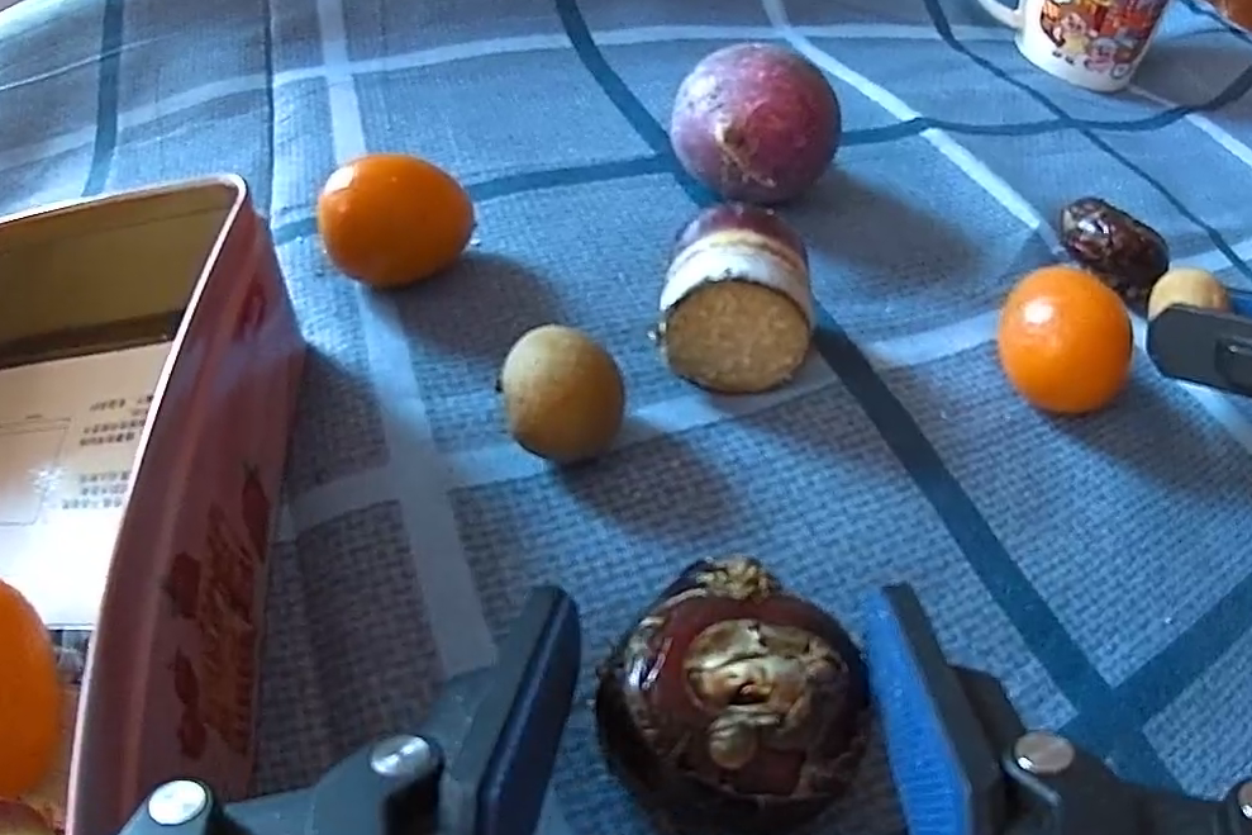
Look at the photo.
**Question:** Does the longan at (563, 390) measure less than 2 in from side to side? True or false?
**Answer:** true

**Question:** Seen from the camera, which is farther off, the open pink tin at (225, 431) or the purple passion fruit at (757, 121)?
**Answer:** purple passion fruit

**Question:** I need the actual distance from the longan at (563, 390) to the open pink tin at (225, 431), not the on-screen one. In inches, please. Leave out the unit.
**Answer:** 2.6

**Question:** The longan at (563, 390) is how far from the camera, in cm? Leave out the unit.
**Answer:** 15.0

